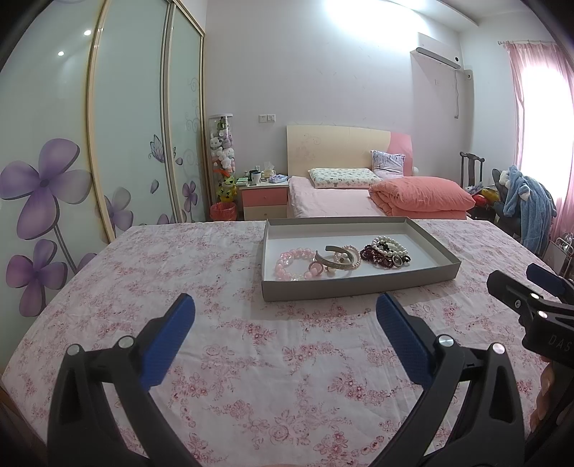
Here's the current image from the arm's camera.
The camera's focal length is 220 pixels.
Compute the depth difference, pixel (184, 267) minus pixel (214, 391).
That's about 19.0 cm.

Pixel (229, 70) closer than 100 cm to the lens?
Nope

is pixel (184, 70) behind pixel (269, 299) depth-wise
Yep

What is the depth value of pixel (208, 323)?
Approximately 24.4 cm.

What distance separates pixel (364, 307) from the camera?
I'd say 26.6 cm.

